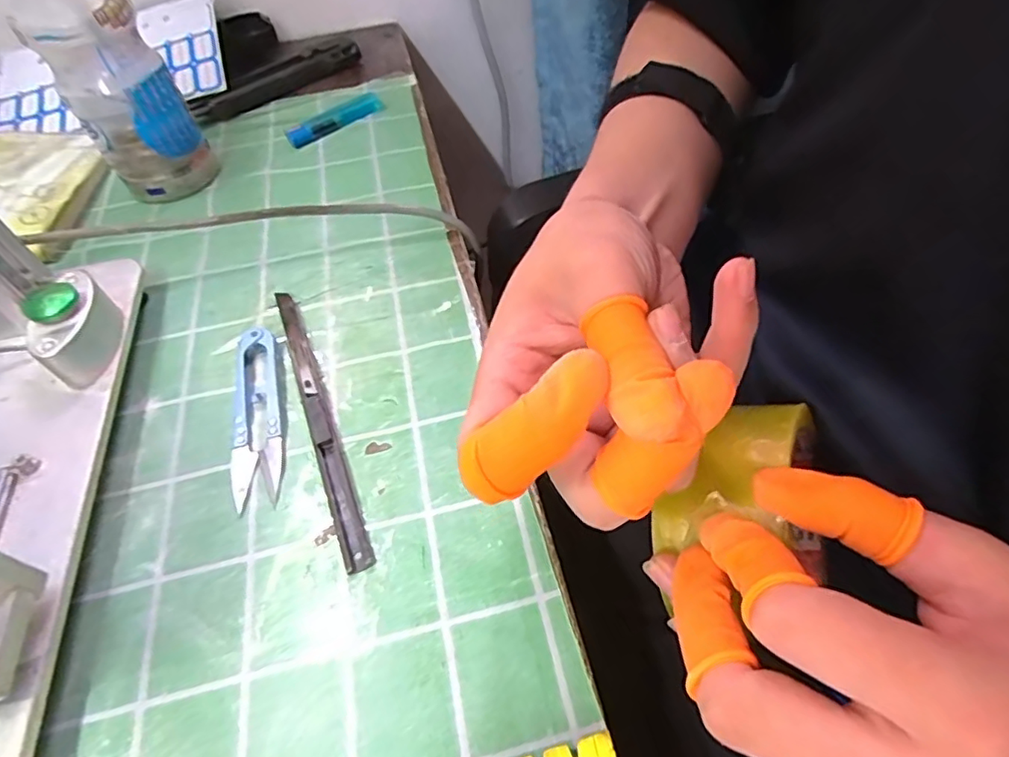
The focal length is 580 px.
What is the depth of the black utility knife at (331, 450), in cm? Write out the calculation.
Opposite edges: (286, 293), (363, 570)
Real size parallel to the image plane ~ 14.3 cm
Size in the image = sqrt((363 - 286)**2 + (570 - 293)**2) = 288 px
Distance = focal length * real size / size in the image = 580 * 14.3 / 288 = 28.8 cm
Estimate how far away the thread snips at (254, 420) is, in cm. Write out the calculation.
Opposite edges: (252, 328), (242, 514)
Real size parallel to the image plane ~ 9.2 cm
Size in the image = sqrt((252 - 242)**2 + (514 - 328)**2) = 186 px
Distance = focal length * real size / size in the image = 580 * 9.2 / 186 = 28.7 cm
